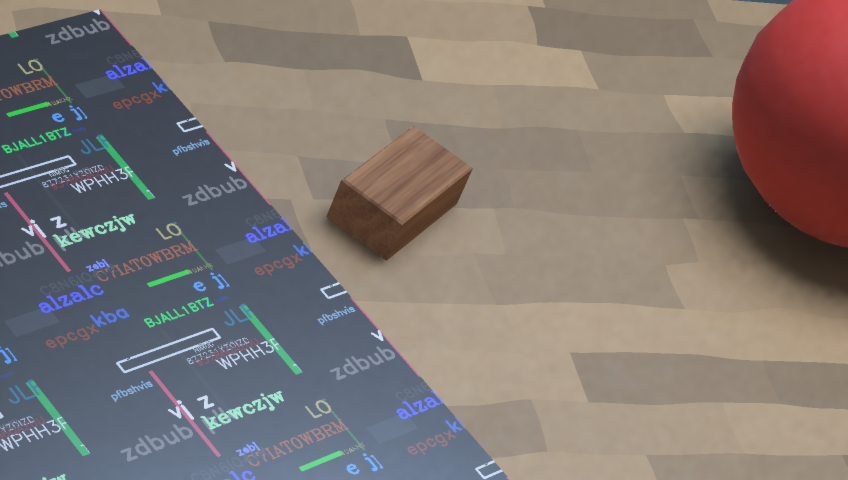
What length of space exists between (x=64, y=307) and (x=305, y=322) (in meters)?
0.062

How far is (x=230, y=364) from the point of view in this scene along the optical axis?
690 millimetres

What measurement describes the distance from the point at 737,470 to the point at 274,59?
183mm

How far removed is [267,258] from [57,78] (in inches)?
3.05

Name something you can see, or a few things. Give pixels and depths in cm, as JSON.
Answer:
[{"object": "block", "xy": [399, 192], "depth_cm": 77.6}]

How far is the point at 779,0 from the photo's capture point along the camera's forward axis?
1.073 m

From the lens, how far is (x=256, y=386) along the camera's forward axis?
2.254ft

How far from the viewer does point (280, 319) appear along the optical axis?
2.317ft

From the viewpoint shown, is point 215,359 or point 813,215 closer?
point 215,359

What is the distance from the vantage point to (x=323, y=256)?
0.772 m

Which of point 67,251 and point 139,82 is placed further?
point 139,82

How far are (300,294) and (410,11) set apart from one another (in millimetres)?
171

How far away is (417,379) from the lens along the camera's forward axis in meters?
0.706

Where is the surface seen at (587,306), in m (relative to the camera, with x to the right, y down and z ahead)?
(0.046, 0.019, 0.791)

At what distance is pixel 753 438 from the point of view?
774mm

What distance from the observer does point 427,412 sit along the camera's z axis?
0.699 meters

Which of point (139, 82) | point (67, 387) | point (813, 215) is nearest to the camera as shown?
point (67, 387)

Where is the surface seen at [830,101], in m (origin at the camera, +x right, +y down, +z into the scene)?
(0.115, -0.039, 0.797)
